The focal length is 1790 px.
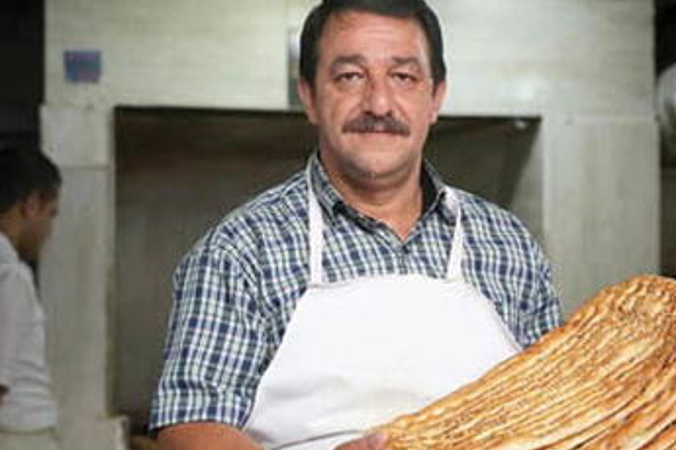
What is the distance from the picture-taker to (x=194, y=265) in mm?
2274

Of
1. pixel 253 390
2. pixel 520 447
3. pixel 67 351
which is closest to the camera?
pixel 520 447

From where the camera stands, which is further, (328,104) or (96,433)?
(96,433)

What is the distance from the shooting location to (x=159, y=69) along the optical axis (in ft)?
17.6

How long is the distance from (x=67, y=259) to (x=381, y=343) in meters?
3.04

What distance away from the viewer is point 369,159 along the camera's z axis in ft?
7.56

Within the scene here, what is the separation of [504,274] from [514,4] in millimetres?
3232

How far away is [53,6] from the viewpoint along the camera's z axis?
5293mm

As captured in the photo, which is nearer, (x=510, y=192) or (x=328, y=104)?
(x=328, y=104)

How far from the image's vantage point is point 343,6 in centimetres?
236

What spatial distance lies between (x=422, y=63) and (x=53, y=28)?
3.12 m

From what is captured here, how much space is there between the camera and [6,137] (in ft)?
22.3

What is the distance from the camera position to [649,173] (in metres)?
5.66

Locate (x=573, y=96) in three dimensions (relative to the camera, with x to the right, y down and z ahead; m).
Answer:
(0.74, -0.40, 5.63)

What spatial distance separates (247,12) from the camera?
5.41 metres

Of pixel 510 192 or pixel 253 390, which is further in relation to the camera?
pixel 510 192

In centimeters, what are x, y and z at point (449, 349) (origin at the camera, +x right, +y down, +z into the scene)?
(15, 16, 235)

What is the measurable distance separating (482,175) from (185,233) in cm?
107

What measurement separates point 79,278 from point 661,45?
244cm

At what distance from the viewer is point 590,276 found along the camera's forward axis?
18.3ft

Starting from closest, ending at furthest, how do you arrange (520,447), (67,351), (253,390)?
(520,447) < (253,390) < (67,351)

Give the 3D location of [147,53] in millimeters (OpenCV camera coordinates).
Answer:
(-567, -511, 5344)

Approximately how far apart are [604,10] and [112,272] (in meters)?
1.76
